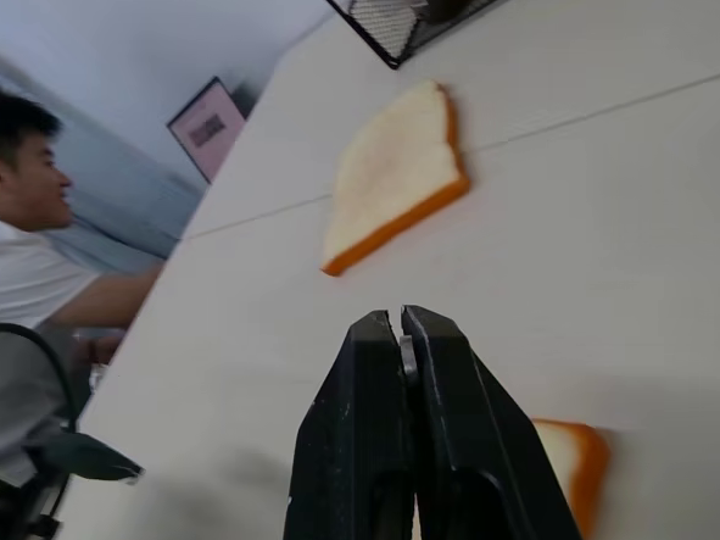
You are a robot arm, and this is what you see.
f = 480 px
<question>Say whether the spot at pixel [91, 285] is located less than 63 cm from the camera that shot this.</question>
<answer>No.</answer>
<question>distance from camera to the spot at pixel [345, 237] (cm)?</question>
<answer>It's about 31.2 cm away.</answer>
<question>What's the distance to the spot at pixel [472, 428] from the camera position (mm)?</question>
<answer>Its depth is about 64 mm.</answer>
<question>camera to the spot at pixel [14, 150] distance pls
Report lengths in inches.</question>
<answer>Looks like 32.3 in.</answer>
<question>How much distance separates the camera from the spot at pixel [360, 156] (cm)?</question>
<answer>I'd say 35.7 cm.</answer>
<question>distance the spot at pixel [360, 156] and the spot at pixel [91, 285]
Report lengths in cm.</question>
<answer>Close to 66.4 cm.</answer>
